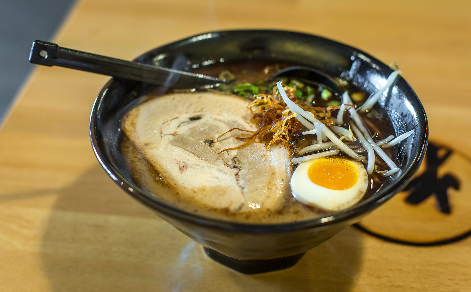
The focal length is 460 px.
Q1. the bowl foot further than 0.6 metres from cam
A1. nope

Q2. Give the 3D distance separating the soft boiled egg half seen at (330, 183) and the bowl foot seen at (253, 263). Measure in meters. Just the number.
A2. 0.072

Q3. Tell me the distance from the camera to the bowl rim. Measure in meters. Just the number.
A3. 0.231

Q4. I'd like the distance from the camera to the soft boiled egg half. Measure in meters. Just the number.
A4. 0.283

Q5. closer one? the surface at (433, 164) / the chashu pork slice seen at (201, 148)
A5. chashu pork slice seen at (201, 148)

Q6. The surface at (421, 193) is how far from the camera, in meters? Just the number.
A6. 0.360

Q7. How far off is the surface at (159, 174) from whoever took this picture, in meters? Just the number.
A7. 0.294

